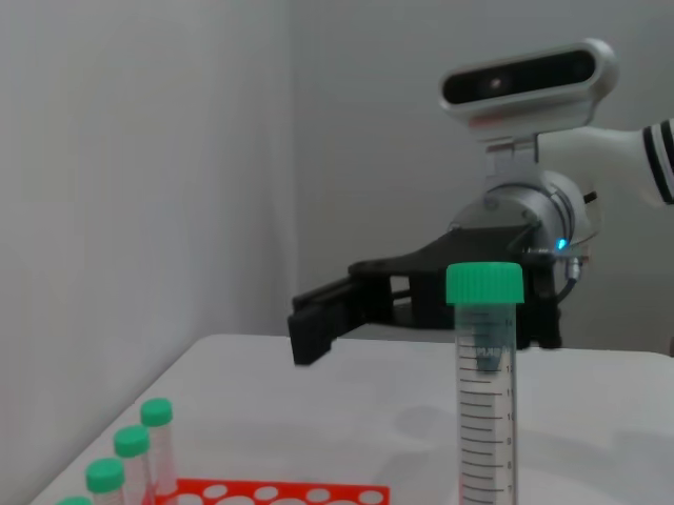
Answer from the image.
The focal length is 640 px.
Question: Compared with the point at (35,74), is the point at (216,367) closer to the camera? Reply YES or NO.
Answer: NO

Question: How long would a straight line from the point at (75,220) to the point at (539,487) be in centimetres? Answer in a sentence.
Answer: They're about 48.0 centimetres apart.

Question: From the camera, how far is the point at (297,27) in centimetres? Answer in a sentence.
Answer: The depth is 105.7 centimetres.

